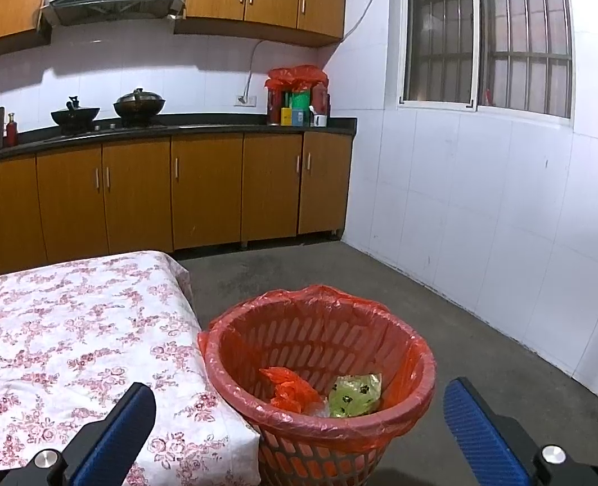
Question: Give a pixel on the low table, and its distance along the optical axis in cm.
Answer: (20, 335), 35.9cm

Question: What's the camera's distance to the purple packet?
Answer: not in frame

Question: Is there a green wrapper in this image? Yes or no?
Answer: yes

